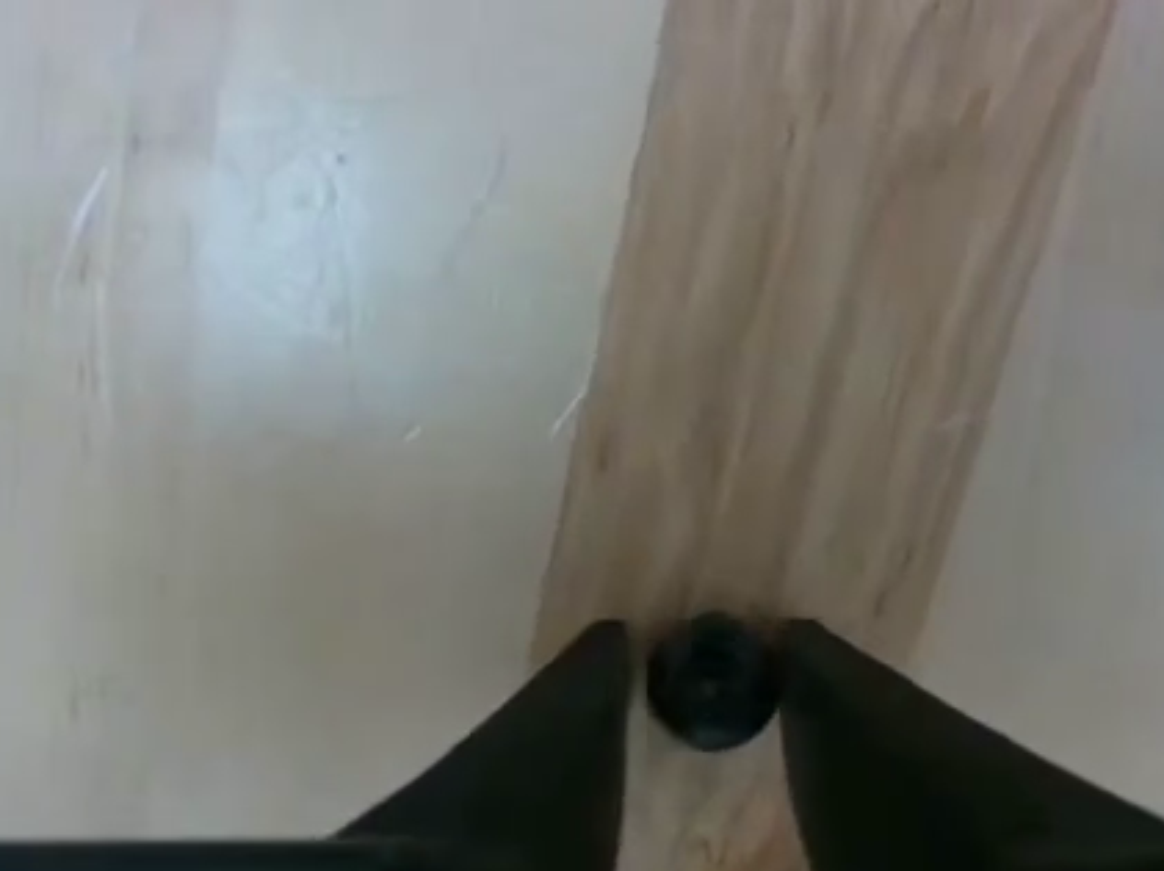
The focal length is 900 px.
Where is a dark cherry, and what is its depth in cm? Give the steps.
Pixel: (706, 678)
Edges: (714, 612), (714, 750)
Size in pixels = 750 - 612 = 138 px
True size ≈ 1.5 cm
Distance = focal length · true size / size in pixels = 900 · 1.5 / 138 = 9.8 cm
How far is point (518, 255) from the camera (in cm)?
9.2
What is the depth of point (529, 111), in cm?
8.9
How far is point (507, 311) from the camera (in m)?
0.094
